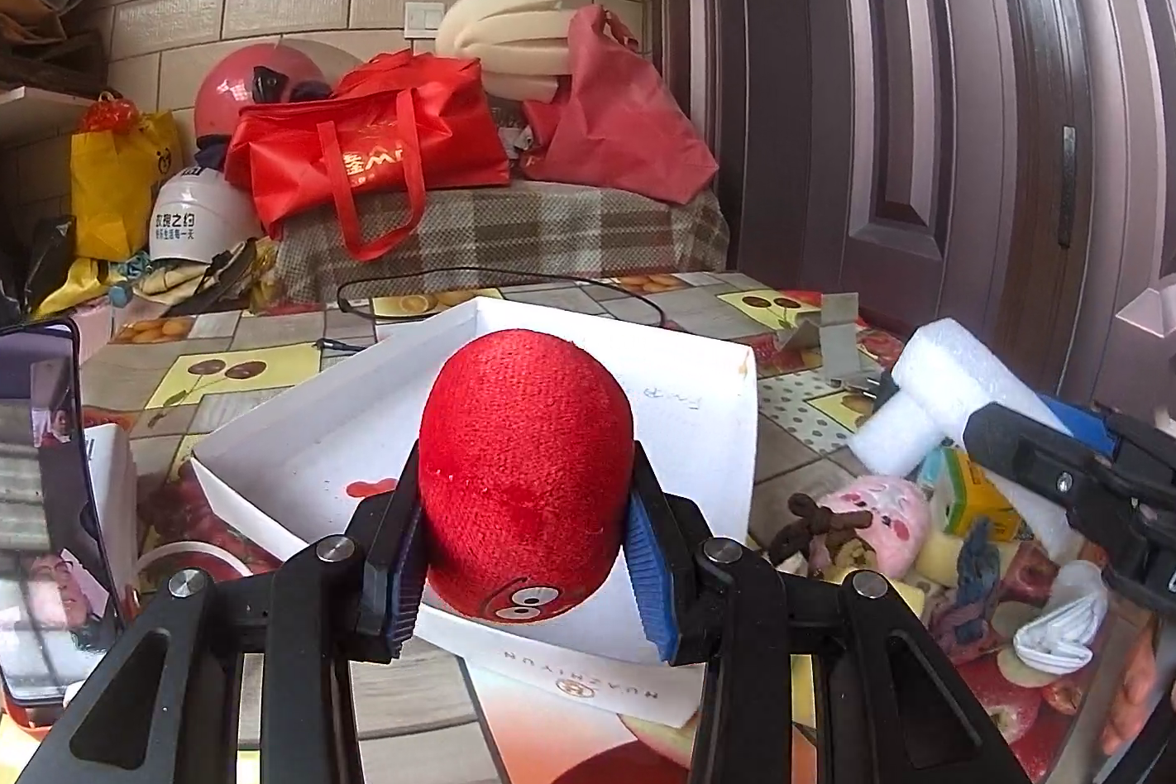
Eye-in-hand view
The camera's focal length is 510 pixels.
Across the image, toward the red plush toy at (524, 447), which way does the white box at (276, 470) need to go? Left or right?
right
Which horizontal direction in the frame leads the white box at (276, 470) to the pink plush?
right
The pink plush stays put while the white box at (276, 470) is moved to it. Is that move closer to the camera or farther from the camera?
closer
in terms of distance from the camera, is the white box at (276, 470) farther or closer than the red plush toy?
farther
